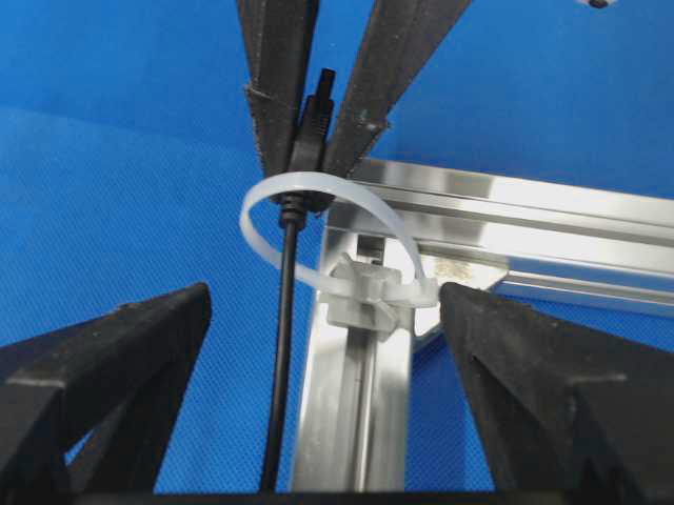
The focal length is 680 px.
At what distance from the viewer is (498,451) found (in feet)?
0.399

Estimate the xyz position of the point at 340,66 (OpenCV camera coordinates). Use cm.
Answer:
(0.3, -7.4, 25.9)

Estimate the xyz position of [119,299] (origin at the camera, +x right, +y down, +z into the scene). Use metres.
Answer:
(-0.066, 0.012, 0.213)

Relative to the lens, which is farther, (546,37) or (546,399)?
(546,37)

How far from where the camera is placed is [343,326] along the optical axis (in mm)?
184

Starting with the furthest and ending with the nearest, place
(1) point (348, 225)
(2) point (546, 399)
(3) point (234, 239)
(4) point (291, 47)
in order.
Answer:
(3) point (234, 239) → (1) point (348, 225) → (4) point (291, 47) → (2) point (546, 399)

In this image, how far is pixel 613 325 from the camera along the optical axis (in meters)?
0.219

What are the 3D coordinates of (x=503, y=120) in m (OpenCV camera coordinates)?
(0.063, -0.053, 0.253)

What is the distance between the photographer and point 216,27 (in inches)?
10.39

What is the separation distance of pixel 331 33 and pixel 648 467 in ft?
0.732

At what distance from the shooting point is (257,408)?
0.201m

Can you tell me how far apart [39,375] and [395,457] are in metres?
0.100

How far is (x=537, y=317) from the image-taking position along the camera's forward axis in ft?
0.397

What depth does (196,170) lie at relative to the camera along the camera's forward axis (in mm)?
235

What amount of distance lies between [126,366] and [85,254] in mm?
123

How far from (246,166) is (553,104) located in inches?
4.64

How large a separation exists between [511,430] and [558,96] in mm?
174

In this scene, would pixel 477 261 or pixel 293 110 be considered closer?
pixel 293 110

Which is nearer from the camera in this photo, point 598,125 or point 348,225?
point 348,225

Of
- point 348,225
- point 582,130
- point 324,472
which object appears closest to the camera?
point 324,472

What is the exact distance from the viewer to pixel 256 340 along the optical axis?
0.210m

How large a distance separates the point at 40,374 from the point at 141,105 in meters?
0.169

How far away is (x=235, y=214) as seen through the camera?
229 millimetres
